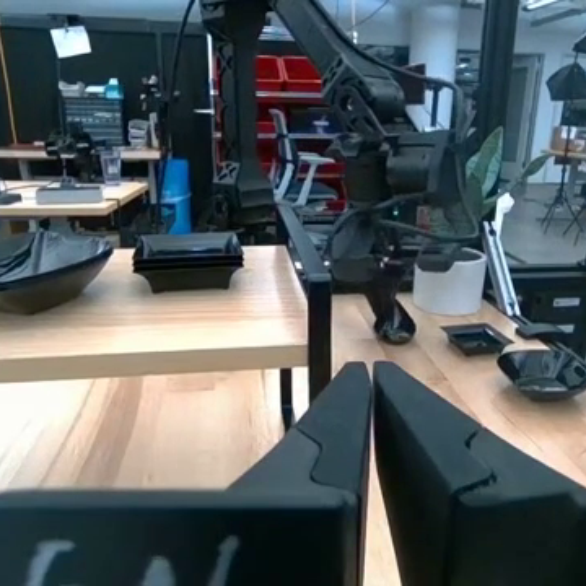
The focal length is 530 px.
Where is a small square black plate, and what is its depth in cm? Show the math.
Position in the image: (477, 341)
Endpoints: (448, 340), (510, 340)
Size in pixels = 510 − 448 = 62 px
Physical size ≈ 7.2 cm
Distance from the camera = focal length × physical size ÷ size in pixels = 530 × 7.2 ÷ 62 = 61.5 cm
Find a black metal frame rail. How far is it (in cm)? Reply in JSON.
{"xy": [314, 277], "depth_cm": 23.3}
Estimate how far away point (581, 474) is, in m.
0.398
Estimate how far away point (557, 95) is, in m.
3.775
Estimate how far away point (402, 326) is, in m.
0.624
